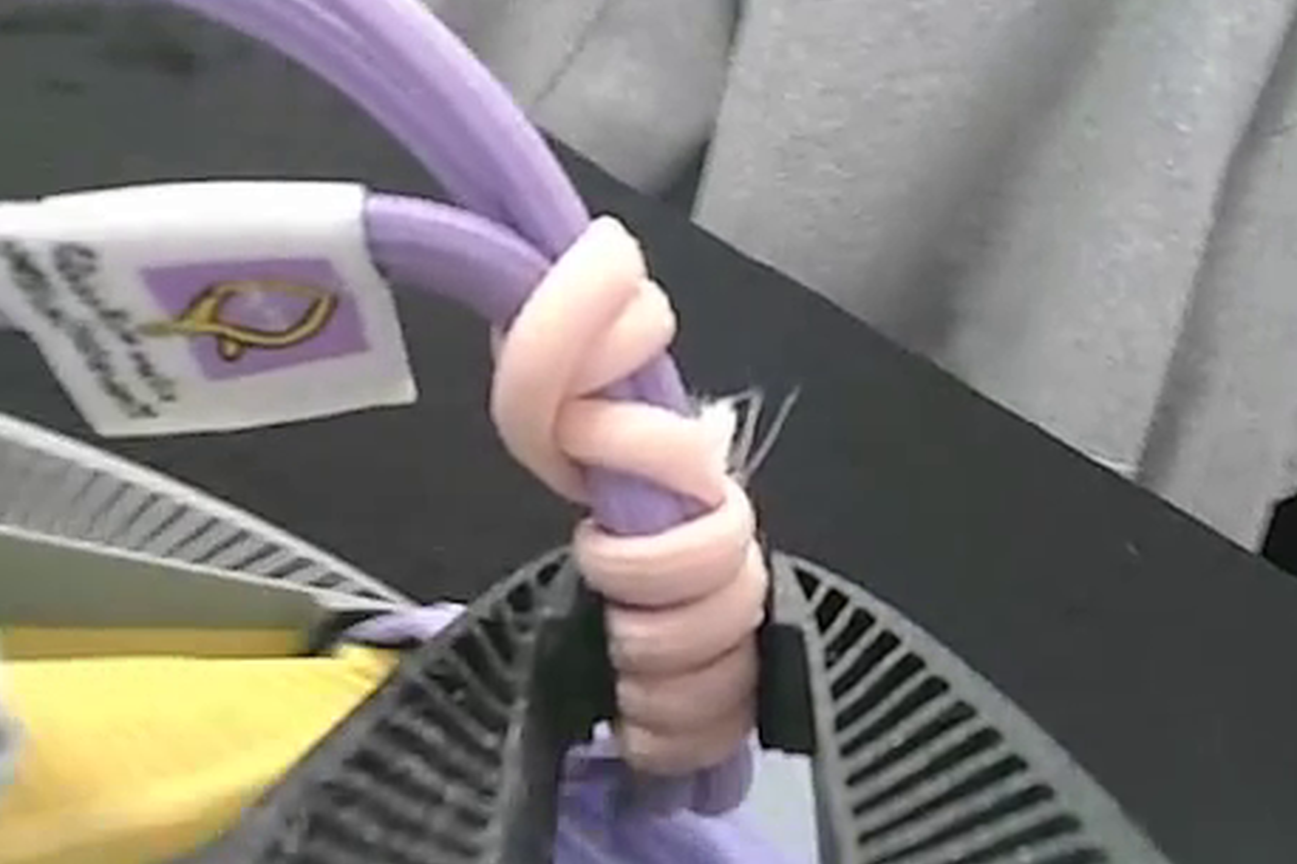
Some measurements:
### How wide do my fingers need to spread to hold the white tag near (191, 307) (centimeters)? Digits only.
3

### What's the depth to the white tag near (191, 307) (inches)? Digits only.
4

